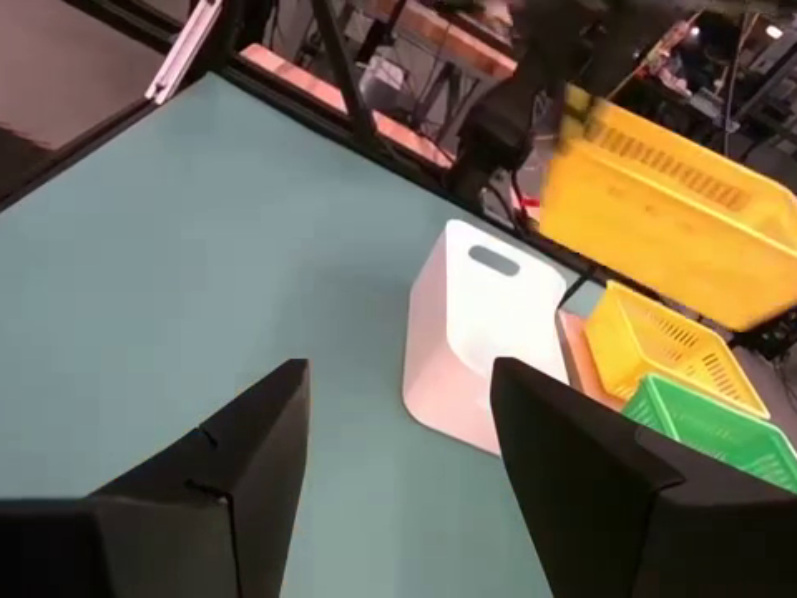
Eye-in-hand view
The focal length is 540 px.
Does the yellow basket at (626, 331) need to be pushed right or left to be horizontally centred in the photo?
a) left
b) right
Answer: a) left
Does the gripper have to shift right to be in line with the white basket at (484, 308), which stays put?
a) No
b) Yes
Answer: b) Yes
